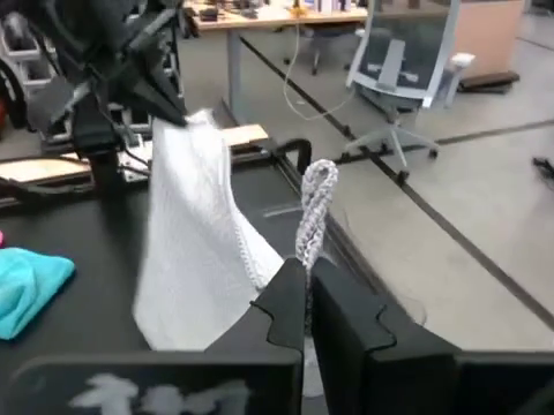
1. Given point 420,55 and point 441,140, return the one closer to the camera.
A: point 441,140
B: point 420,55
B
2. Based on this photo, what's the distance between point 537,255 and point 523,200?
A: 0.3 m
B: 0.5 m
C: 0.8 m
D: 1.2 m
B
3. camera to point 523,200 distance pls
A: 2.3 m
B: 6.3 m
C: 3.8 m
A
